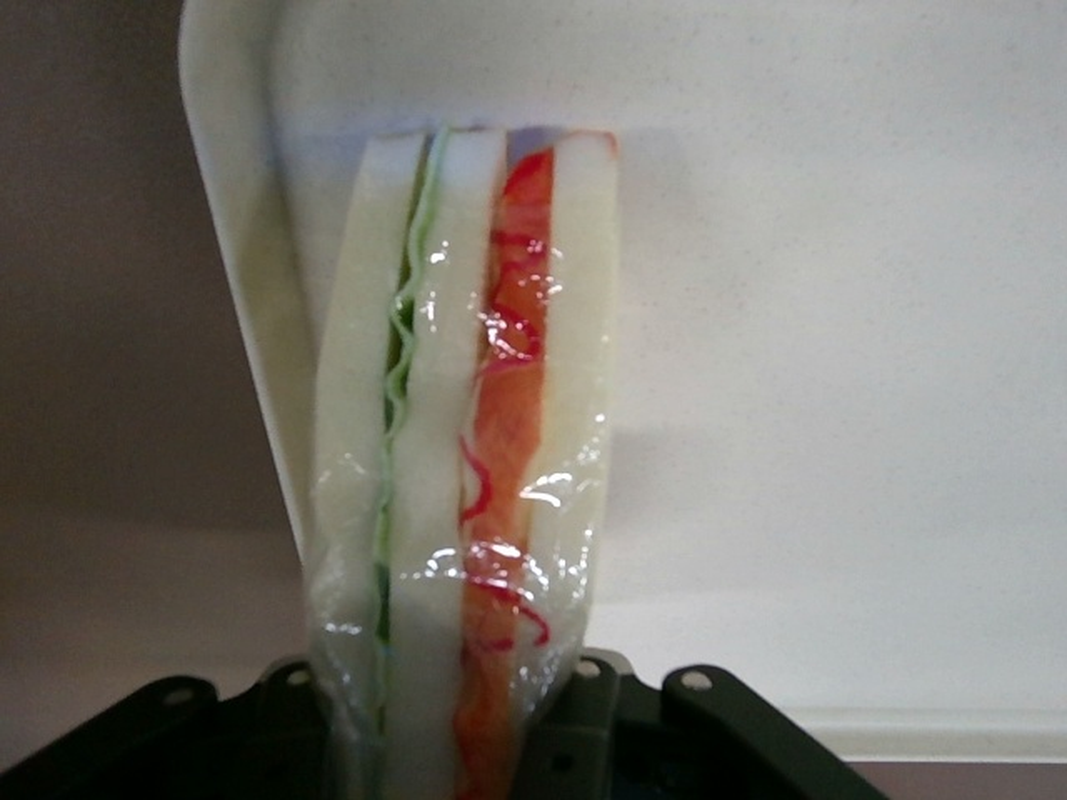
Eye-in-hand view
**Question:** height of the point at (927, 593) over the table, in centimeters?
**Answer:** approx. 0.0 centimetres

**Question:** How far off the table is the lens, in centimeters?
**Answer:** approx. 13.8 centimetres

